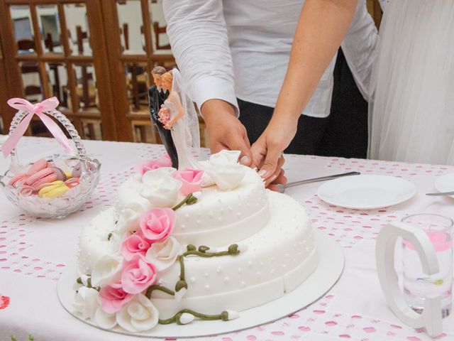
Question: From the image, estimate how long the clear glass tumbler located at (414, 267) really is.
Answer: Maybe 0.4 feet.

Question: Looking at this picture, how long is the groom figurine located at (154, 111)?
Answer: About 0.5 feet.

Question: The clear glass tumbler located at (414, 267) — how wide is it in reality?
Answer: About 0.2 feet, judging by the image.

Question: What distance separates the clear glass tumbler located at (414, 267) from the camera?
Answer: 3.7 feet from the camera.

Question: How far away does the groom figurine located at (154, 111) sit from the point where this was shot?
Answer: Maybe 4.7 feet.

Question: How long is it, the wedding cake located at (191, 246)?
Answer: Approximately 1.1 feet.

